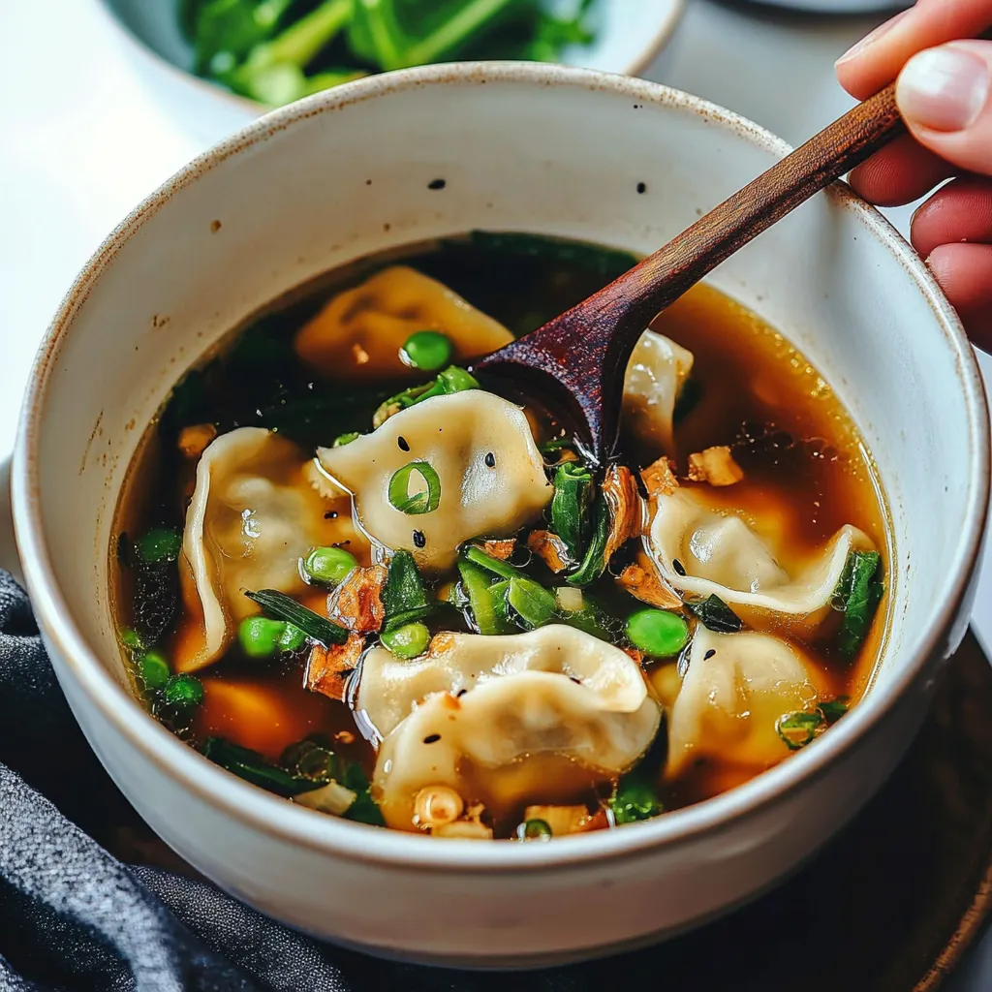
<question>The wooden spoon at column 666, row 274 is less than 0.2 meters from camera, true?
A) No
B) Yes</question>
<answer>A</answer>
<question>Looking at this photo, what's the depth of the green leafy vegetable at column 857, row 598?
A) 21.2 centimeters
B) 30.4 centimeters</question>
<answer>B</answer>
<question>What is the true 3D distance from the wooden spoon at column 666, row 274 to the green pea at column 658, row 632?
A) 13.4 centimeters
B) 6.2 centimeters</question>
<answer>B</answer>
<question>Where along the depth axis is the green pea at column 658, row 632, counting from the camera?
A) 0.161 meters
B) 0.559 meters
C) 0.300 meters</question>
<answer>C</answer>
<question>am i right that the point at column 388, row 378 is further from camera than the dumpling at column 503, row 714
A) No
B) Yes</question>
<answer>B</answer>
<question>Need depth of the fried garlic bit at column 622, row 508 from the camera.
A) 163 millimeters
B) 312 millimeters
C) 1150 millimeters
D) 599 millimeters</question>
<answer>B</answer>
